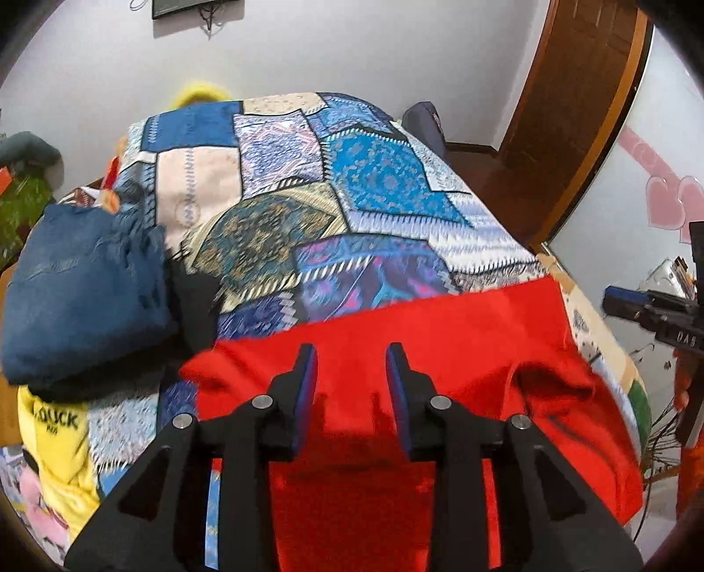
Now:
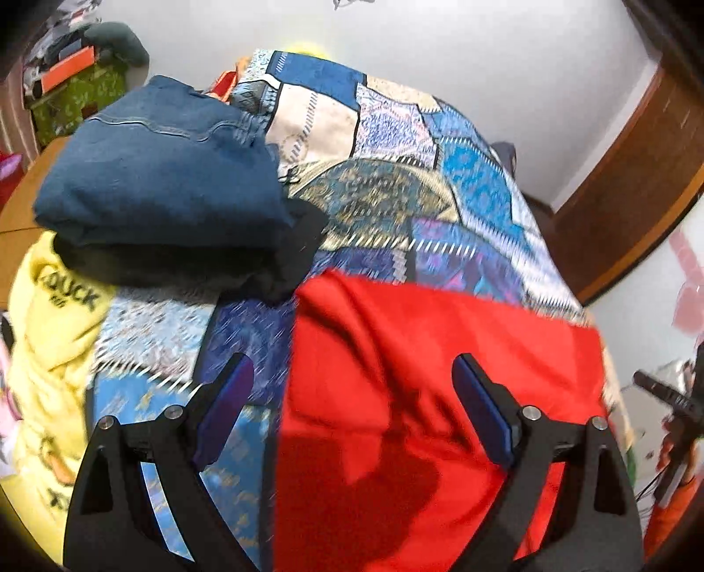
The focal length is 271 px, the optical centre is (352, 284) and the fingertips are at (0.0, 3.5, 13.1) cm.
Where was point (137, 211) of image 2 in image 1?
[63, 356]
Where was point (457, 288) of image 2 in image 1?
[351, 310]
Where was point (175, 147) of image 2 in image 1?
[73, 280]
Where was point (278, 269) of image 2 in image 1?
[189, 347]
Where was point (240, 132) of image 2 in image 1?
[113, 245]
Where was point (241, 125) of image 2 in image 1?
[113, 237]
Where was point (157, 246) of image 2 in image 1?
[94, 367]
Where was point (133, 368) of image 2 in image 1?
[117, 464]
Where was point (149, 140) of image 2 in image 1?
[54, 284]
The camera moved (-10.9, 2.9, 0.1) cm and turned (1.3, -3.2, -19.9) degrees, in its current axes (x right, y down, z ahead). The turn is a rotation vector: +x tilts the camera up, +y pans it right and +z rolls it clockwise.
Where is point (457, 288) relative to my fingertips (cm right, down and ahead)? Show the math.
In image 1: (351, 310)
Lens distortion: small
Without the rotation = (351, 310) rotated by (-1.3, 3.2, 19.9) degrees = (356, 317)
Shift in x = 356 - 457 = -101 px
Pixels from centre = 356 - 352 = 4 px
Depth = (focal length * move right - pixels from centre * move ahead) / shift = (271 * (-10.9) - 4 * 0.1) / (-101) = (-2953.9 - 0.4) / (-101) = -2954.3 / (-101) = 29.3 cm
Right of the camera ≈ 11.9 cm
Down from the camera ≈ 0.5 cm
Offset = (right, down, depth) - fingertips = (11.9, 0.5, 29.3) - (0.0, 3.5, 13.1) = (11.9, -3.0, 16.2) cm
Between the fingers? no
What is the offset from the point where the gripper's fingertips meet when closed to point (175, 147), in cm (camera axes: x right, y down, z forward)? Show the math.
In image 1: (73, 280)
Lens distortion: too large to triangulate
Depth by eye ≈ 17.2 cm
Right of the camera ≈ -15.1 cm
Down from the camera ≈ -11.7 cm
Offset = (right, down, depth) - fingertips = (-15.1, -11.7, 17.2) - (0.0, 3.5, 13.1) = (-15.1, -15.2, 4.1) cm
Between the fingers? no
